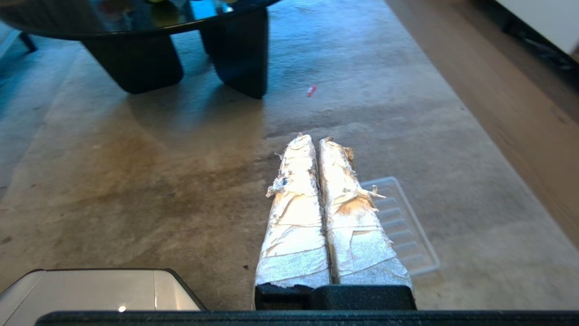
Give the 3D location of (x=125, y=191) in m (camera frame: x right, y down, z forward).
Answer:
(-0.489, 0.079, 0.864)

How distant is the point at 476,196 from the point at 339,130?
44.2cm

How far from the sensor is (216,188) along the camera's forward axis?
33.70 inches

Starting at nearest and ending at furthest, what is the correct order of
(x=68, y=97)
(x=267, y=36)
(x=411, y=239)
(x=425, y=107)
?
(x=411, y=239) < (x=267, y=36) < (x=425, y=107) < (x=68, y=97)

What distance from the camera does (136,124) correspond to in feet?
3.38

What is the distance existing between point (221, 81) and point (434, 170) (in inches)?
32.97

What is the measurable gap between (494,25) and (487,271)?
4.002ft

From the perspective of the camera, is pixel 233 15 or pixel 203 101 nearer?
pixel 233 15

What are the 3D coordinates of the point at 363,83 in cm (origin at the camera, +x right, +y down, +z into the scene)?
(28.6, -31.0, 111.0)

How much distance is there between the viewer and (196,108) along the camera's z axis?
106.5 centimetres

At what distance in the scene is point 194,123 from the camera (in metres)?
1.02

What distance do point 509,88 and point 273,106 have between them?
887 millimetres

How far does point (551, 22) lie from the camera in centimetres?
104.3

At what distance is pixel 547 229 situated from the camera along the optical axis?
29.11 inches

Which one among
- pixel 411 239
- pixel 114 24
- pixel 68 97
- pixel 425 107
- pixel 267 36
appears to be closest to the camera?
pixel 114 24

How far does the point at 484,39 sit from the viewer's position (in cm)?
127.1

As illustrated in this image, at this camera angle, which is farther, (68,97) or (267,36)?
(68,97)

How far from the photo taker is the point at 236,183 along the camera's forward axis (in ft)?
2.83

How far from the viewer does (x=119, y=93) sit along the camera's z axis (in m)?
1.14

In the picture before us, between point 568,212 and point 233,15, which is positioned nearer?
point 233,15

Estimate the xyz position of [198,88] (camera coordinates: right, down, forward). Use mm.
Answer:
(-354, -296, 1132)

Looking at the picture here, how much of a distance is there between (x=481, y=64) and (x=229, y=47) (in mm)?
1000

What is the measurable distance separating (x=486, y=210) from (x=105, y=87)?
4.604ft
